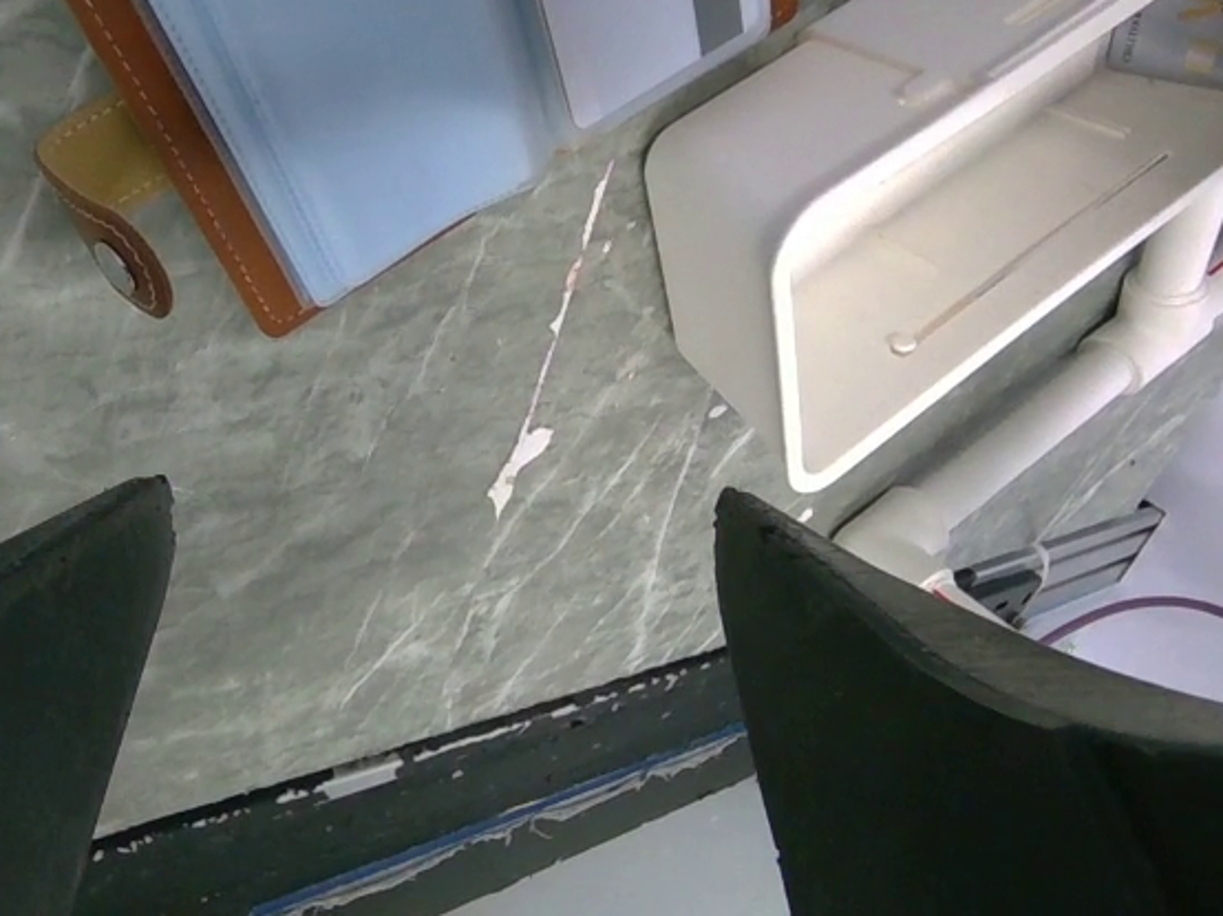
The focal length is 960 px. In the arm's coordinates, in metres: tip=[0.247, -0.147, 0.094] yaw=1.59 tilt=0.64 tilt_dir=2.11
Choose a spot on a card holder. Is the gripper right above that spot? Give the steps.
Card holder: pixel (374, 23)
Spot straight below the gripper: (252, 299)
Error right in the image ~ 0.028 m
Error up in the image ~ 0.055 m
Image right, in the arm's axes = (cos(yaw), sin(yaw)) = (cos(1.59), sin(1.59)) = (-0.019, 1.000)
Image up, in the arm's axes = (-sin(yaw), cos(yaw)) = (-1.000, -0.019)
Move = error right * image right + error up * image up = 0.028 * (-0.019, 1.000) + 0.055 * (-1.000, -0.019) = (-0.056, 0.027) m
Target = tip + move = (0.247, -0.147) + (-0.056, 0.027) = (0.191, -0.120) m
Length of the move = sqrt((-0.056)**2 + 0.027**2) = 0.062 m
Lined up (within 0.02 m)? 0.062 >= 0.02, so no
